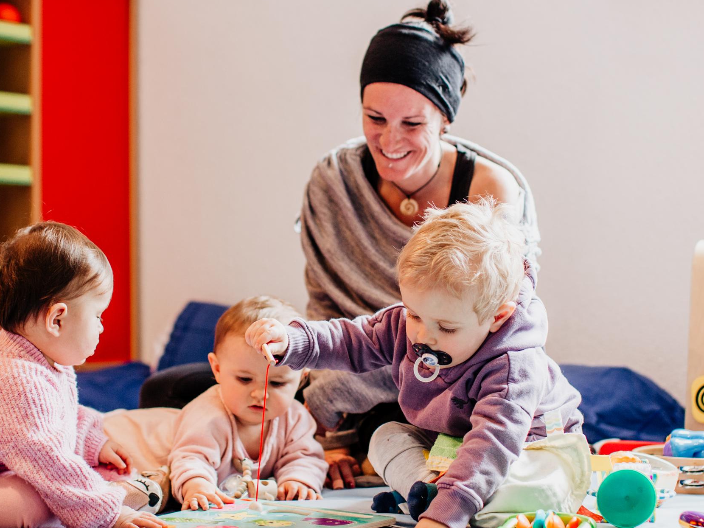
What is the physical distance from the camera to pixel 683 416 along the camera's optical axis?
7.31 ft

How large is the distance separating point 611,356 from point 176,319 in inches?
53.7

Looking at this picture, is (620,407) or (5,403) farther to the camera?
(620,407)

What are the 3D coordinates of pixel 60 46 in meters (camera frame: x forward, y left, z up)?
(3.32, 0.96, 0.71)

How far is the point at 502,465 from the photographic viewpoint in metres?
1.23

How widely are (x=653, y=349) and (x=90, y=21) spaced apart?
2149 mm

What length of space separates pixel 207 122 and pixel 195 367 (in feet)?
4.92

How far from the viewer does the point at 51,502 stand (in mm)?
1236

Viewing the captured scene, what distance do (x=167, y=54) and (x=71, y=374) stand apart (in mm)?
2213

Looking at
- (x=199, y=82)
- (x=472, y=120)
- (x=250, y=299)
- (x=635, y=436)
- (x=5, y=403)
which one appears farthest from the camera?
(x=199, y=82)

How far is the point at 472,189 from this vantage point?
71.6 inches

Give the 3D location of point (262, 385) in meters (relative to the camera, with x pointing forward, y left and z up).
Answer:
(1.56, 0.14, -0.19)

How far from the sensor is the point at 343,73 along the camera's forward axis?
9.43 feet

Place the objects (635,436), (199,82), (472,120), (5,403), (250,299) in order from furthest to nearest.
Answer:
(199,82), (472,120), (635,436), (250,299), (5,403)

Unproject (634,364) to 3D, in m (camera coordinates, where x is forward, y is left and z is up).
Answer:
(2.35, -0.66, -0.24)

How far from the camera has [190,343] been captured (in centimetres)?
296

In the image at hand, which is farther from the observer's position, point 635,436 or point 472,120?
point 472,120

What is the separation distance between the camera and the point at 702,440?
1660 mm

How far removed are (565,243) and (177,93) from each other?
4.96 feet

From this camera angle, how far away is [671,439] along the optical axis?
167 centimetres

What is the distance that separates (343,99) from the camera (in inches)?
113

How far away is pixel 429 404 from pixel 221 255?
6.21 feet

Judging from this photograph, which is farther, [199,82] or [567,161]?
[199,82]
